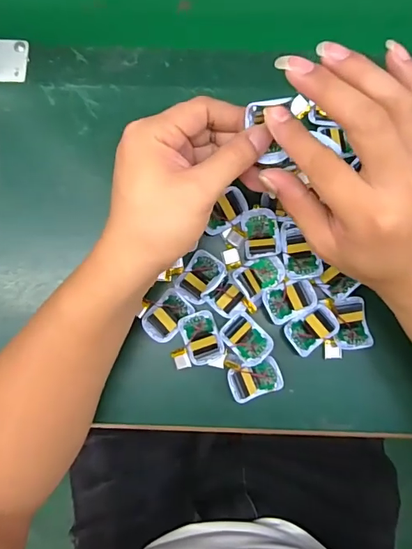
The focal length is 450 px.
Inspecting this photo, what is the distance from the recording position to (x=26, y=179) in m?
0.389

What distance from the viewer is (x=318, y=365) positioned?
0.382m

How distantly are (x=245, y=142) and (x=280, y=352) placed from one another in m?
0.186

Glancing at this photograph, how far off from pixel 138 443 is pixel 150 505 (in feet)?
0.210

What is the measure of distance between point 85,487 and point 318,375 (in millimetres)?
315

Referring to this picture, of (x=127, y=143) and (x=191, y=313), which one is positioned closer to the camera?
(x=127, y=143)

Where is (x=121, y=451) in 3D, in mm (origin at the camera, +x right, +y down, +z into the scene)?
(-94, 197, 505)

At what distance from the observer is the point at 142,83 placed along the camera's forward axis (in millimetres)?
394

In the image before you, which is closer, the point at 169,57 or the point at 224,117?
the point at 224,117

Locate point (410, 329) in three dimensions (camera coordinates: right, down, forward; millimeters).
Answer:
(147, 39, 322)

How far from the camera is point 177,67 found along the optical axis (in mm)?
395

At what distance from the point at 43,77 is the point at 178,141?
0.656 ft

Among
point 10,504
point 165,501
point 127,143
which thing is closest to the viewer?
point 127,143

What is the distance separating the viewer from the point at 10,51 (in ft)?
1.284

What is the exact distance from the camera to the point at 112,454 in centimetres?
50.3

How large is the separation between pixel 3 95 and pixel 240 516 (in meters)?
0.464

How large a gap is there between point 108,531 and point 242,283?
0.323 meters

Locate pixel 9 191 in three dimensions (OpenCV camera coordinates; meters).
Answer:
(-0.173, -0.074, 0.388)

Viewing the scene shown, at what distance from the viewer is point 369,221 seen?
25.1cm

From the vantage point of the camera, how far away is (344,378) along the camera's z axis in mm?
384

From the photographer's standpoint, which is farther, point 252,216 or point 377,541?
point 377,541

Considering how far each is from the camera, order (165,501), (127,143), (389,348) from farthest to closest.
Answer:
(165,501), (389,348), (127,143)

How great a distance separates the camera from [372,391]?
385 millimetres
